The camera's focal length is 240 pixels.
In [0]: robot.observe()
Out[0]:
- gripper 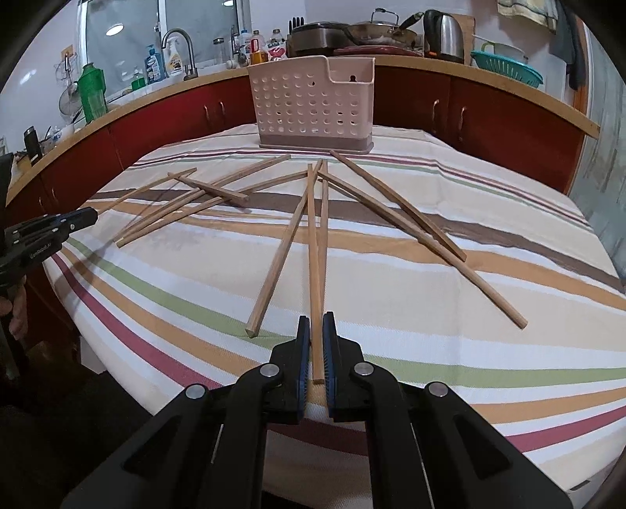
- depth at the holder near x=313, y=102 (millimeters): 273
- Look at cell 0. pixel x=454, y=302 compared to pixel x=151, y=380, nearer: pixel x=151, y=380
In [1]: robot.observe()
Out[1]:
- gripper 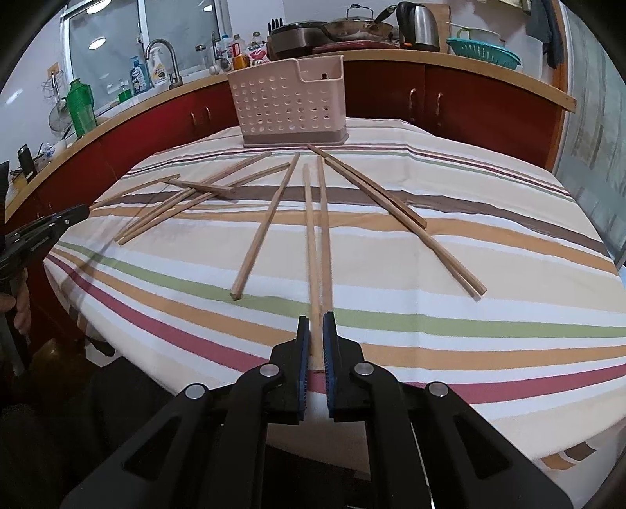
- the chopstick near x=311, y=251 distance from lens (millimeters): 179
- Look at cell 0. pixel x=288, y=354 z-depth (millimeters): 90
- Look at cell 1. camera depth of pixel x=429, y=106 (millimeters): 501
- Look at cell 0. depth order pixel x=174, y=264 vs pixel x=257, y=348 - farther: pixel x=174, y=264
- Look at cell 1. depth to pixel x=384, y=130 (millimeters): 357
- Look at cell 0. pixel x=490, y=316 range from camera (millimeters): 123
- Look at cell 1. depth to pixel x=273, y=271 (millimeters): 169
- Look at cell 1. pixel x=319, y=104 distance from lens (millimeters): 288
